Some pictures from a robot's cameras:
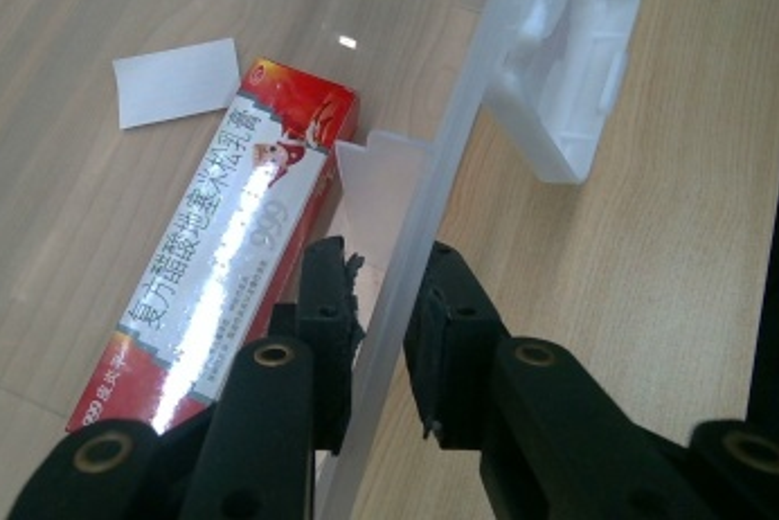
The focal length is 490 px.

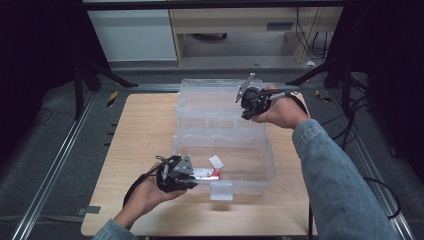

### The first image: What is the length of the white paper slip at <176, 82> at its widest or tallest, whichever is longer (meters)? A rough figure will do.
0.05 m

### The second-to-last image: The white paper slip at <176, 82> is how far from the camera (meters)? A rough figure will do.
0.21 m

